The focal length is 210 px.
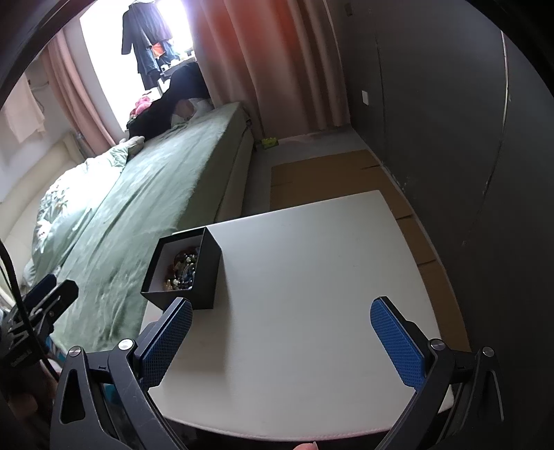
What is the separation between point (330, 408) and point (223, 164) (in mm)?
873

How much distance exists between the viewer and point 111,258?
437mm

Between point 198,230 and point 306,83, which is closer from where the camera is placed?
point 198,230

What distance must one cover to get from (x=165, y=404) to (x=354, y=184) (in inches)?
44.27

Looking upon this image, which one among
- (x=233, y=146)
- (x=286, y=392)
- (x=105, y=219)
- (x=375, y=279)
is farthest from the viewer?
(x=233, y=146)

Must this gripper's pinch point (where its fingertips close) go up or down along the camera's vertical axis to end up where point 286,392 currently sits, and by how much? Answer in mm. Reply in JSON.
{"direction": "down", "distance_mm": 130}

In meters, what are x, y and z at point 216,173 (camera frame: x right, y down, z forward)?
(-0.236, -0.238, 0.738)

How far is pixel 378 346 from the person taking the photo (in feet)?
0.636

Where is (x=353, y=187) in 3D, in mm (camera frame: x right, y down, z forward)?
(374, -259, 1024)

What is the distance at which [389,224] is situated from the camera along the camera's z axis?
0.293 metres

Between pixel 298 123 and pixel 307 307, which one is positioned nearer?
pixel 307 307

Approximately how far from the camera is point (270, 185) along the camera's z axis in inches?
47.97

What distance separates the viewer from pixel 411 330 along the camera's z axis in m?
0.071

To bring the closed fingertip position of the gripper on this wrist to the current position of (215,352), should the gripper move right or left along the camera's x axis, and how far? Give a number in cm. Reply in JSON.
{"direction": "left", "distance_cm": 8.4}

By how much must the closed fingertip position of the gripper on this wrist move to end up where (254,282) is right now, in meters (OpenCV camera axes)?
(-0.038, 0.026, 0.167)

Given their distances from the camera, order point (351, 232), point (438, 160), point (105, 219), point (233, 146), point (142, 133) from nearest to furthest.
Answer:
1. point (351, 232)
2. point (438, 160)
3. point (105, 219)
4. point (233, 146)
5. point (142, 133)

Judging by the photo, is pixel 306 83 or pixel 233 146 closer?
pixel 233 146

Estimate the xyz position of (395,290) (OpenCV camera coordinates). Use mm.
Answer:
(141, 64, 228)

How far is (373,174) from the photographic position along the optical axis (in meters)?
1.058

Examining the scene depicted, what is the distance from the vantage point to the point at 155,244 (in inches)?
16.49

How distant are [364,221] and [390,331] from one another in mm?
253

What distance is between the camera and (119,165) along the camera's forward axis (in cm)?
112.0

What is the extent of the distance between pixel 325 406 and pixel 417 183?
34.72 inches

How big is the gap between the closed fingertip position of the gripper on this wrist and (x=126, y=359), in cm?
9.5

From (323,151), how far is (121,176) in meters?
1.353

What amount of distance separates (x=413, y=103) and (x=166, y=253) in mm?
902

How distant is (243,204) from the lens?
3.813 ft
